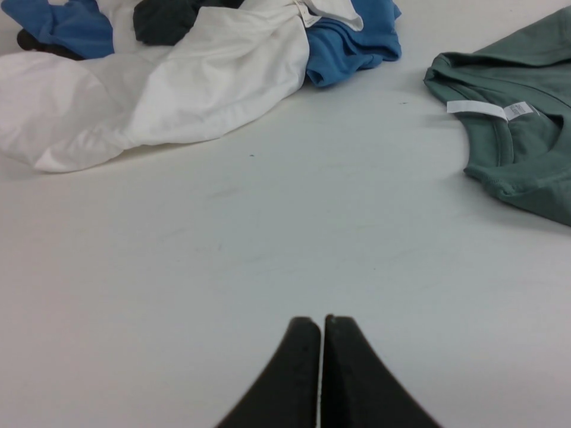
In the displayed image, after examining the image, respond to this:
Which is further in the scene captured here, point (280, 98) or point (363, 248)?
point (280, 98)

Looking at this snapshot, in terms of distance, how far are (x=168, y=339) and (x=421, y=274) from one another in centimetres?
14.6

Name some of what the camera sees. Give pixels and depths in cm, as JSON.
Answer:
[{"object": "counter", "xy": [195, 256], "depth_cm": 33.7}]

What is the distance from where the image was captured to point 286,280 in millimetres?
314

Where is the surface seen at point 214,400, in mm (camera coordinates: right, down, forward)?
(-34, 89, 259)

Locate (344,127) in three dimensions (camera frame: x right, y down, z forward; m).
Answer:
(0.048, -0.071, 0.442)

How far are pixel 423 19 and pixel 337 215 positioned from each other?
0.354m

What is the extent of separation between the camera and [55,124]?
17.54 inches

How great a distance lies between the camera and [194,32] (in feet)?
1.528

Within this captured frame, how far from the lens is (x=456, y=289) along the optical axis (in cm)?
29.8

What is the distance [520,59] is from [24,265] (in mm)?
437

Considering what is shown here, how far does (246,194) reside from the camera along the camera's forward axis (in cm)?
38.2

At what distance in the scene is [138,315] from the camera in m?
0.304

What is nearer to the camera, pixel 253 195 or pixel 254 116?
pixel 253 195

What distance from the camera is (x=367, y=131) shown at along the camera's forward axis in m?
0.434

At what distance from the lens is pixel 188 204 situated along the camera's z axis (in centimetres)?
37.8

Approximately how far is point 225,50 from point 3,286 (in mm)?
254

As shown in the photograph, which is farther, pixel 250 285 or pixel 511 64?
pixel 511 64
